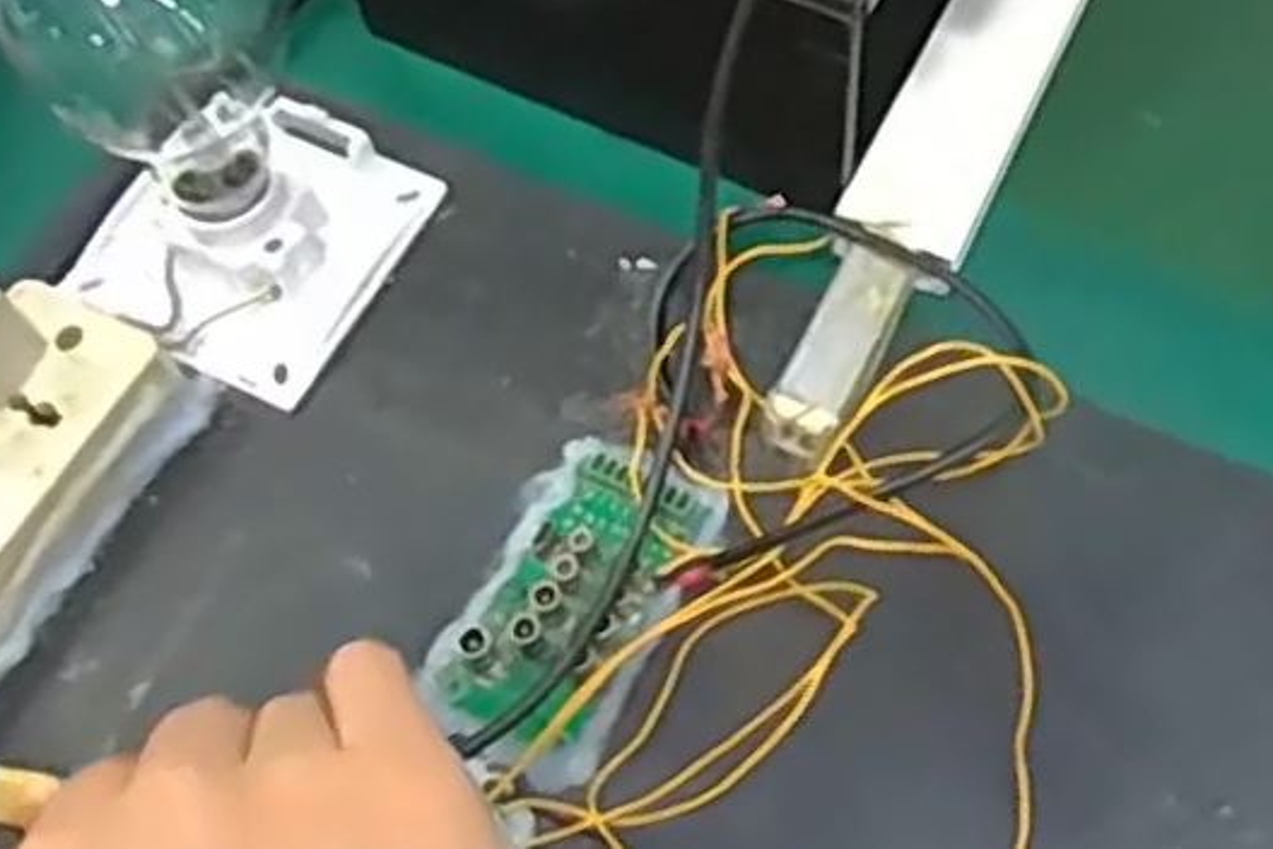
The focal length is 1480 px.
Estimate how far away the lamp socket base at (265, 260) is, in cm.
45.4
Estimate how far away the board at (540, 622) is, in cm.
39.6
